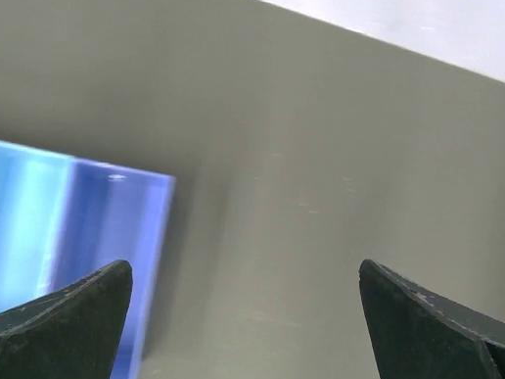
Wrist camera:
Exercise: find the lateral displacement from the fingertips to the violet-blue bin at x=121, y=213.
0.118 m to the left.
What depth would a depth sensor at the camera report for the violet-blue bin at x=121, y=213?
Roughly 0.354 m.
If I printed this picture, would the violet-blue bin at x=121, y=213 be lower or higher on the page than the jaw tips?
Higher.
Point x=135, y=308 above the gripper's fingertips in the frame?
No.
